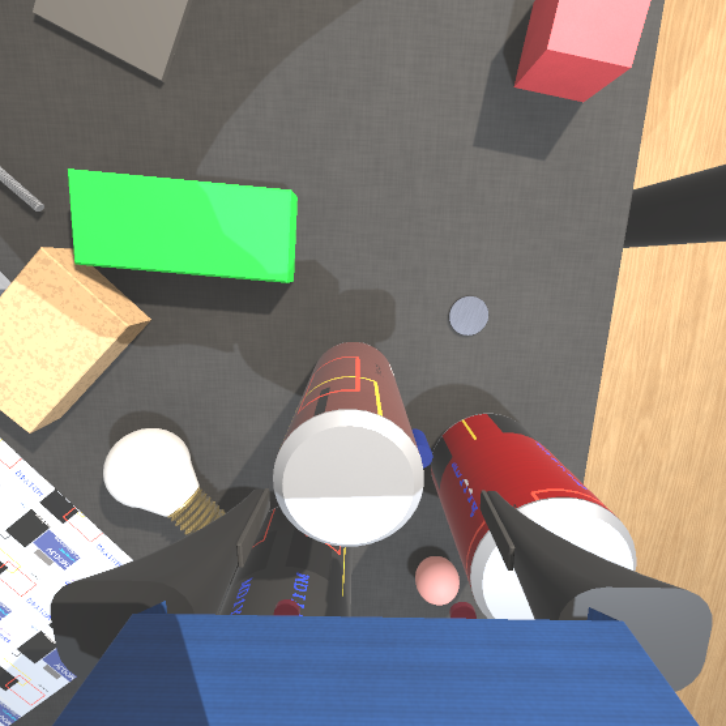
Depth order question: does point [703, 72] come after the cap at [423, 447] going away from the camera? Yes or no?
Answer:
Yes
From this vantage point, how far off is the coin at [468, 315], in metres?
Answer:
About 0.26 metres
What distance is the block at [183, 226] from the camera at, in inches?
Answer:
About 9 inches
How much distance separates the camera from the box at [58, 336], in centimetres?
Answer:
About 23 centimetres
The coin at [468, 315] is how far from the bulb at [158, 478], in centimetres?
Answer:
About 21 centimetres
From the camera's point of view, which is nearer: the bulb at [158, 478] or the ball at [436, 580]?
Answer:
The bulb
